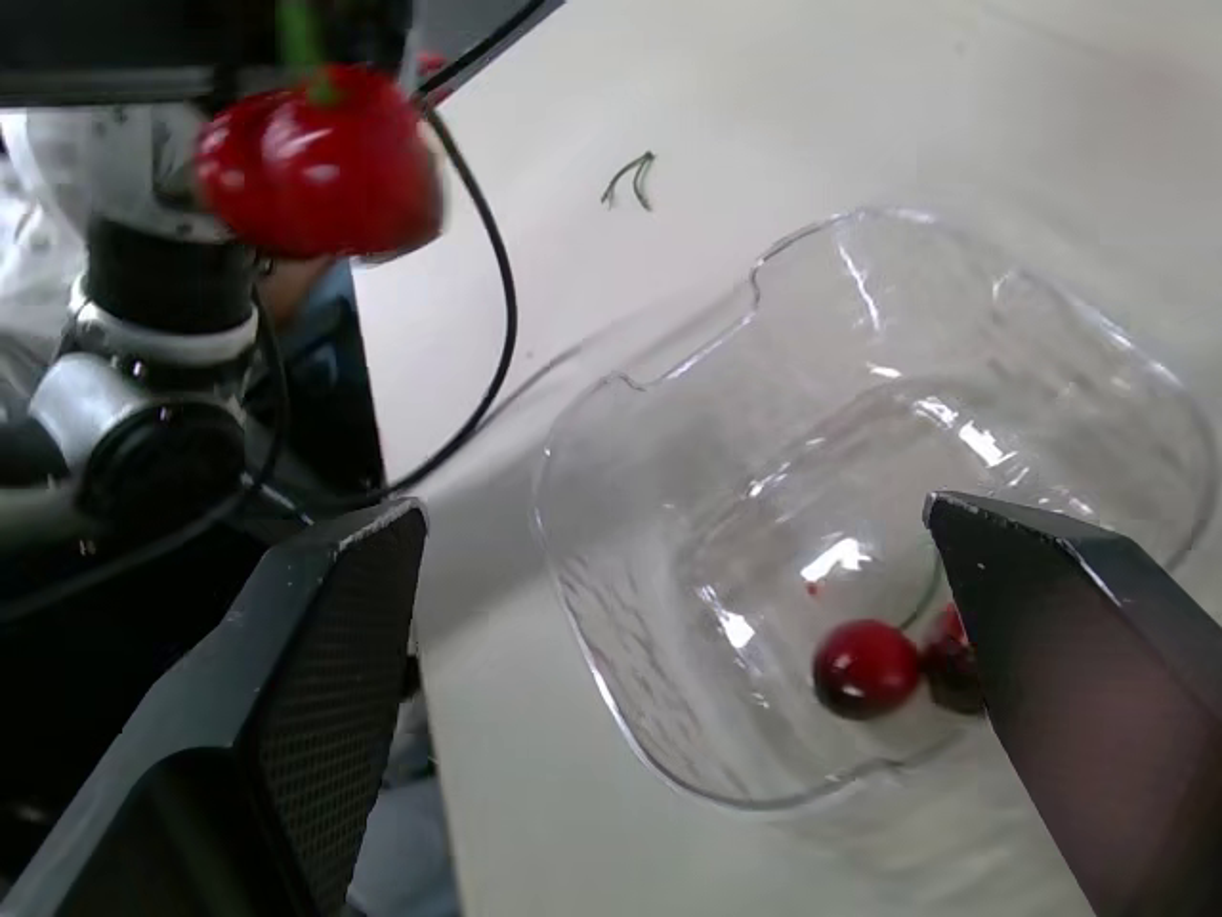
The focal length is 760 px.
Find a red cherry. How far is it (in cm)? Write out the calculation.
Position in the image: (867, 667)
Opposite edges: (814, 669), (919, 669)
Size in the image = 919 - 814 = 105 px
True size: about 2.9 cm
Depth = focal length * true size / size in the image = 760 * 2.9 / 105 = 21.0 cm
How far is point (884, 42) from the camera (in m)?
0.380
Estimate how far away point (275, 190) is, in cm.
12.7
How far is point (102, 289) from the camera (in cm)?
27.9
